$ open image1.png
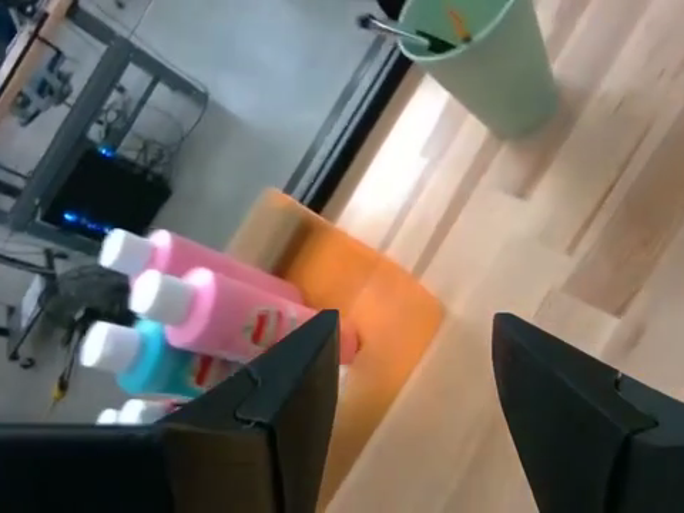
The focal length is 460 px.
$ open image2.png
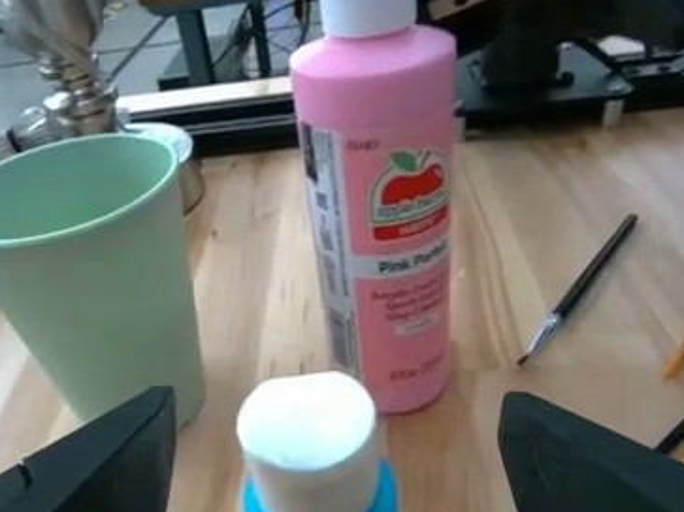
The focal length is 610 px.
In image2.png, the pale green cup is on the left.
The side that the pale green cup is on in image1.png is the right.
